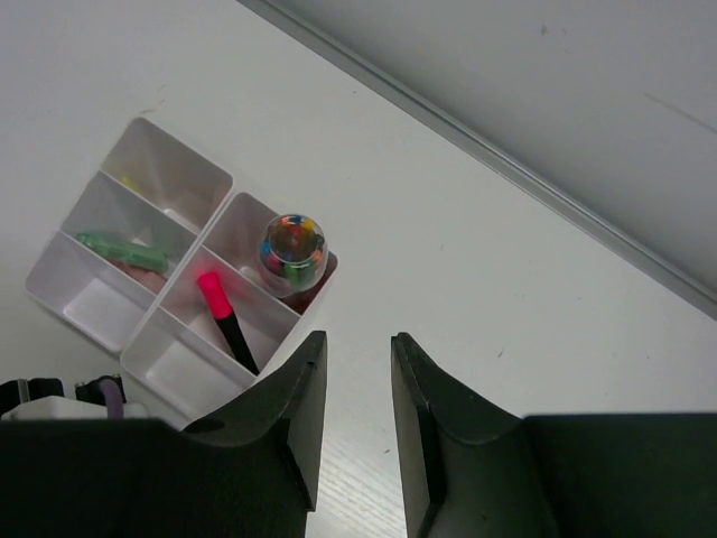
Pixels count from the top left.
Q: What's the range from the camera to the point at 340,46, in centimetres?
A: 60.3 cm
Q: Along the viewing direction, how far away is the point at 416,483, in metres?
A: 0.084 m
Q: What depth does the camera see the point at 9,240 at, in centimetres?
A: 40.4 cm
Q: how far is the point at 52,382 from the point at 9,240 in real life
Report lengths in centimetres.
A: 21.5 cm
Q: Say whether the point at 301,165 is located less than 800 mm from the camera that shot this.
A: Yep
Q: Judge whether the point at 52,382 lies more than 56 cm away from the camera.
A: Nope
